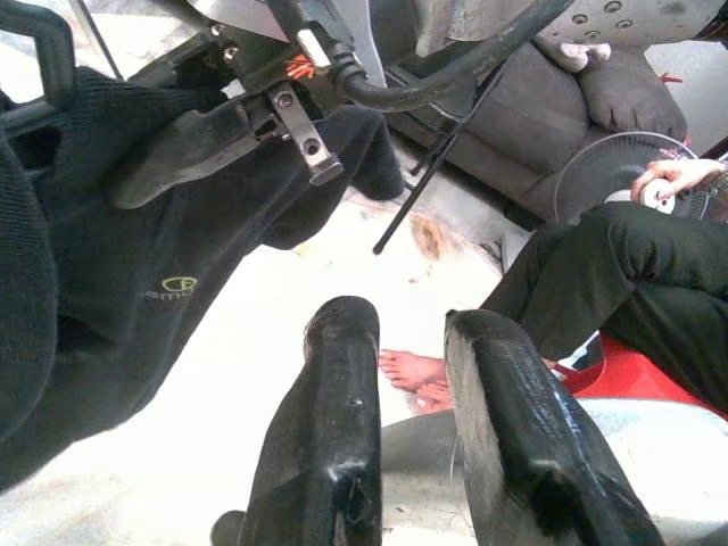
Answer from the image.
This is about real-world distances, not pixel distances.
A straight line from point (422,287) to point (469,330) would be 45.1 in long.
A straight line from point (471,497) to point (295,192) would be 9.0 in long.
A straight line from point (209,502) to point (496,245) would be 43.8 in long.
